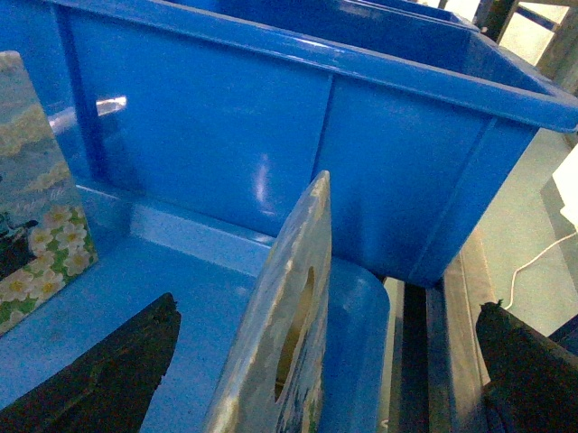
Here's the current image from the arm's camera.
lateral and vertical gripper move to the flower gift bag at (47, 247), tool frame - left: 7.1 inches, down: 2.6 inches
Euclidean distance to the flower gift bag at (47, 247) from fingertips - 9.0 inches
